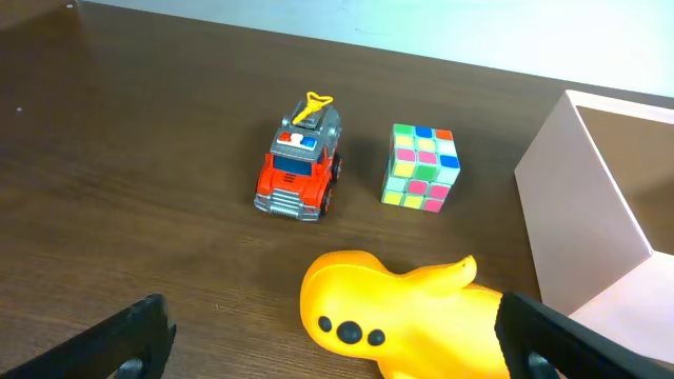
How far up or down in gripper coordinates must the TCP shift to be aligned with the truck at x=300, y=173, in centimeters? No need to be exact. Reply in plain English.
The TCP, moving up or down in the gripper's own frame to center on the truck at x=300, y=173, needs to go 4 cm down.

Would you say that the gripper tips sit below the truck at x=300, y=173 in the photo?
Yes.

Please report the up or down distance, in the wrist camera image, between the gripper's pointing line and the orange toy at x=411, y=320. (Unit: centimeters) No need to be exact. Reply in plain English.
You need 7 cm down.

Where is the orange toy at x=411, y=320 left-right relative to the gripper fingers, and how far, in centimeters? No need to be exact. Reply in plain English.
That's 4 cm to the right.

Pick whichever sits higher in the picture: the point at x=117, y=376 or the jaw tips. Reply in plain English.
The jaw tips are higher in the picture.

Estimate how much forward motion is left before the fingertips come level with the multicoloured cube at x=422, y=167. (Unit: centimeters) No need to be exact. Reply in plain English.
Approximately 20 cm.

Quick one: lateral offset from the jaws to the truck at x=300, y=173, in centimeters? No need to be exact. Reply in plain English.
3 cm to the left to line up with the truck at x=300, y=173.

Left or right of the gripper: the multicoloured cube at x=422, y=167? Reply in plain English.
Going by the photo, right.

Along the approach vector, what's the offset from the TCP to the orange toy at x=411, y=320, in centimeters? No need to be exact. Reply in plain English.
7 cm ahead.

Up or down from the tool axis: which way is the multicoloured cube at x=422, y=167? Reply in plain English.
To aim directly at the multicoloured cube at x=422, y=167, the end effector must shift, in its own frame, down.

